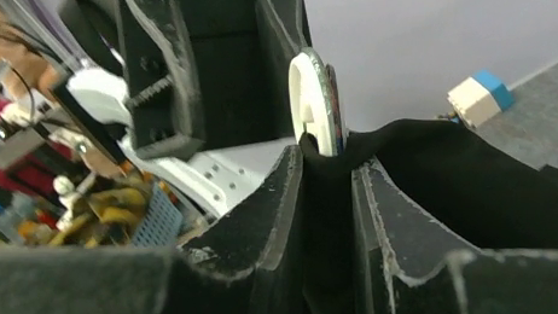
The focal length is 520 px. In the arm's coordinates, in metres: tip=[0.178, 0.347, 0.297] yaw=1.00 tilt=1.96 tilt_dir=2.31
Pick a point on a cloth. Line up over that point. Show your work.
Cloth: pixel (500, 191)
Going straight down, the gripper lands: below the picture
Offset right in the picture ~ 0.036 m
Offset up in the picture ~ -0.012 m, after correcting for the viewing angle (in raw pixels, the point is above the landing spot)
Picture right, in the arm's axes = (cos(yaw), sin(yaw)) = (cos(1.00), sin(1.00)) = (0.540, 0.841)
Picture up, in the arm's axes = (-sin(yaw), cos(yaw)) = (-0.841, 0.540)
Move = offset right * picture right + offset up * picture up = 0.036 * (0.540, 0.841) + (-0.012) * (-0.841, 0.540) = (0.030, 0.024) m
Goal = tip + move = (0.178, 0.347) + (0.030, 0.024) = (0.208, 0.371) m
Distance to move = sqrt(0.030**2 + 0.024**2) = 0.038 m
Lined up before moving (within 0.02 m)? 0.038 >= 0.02, so no
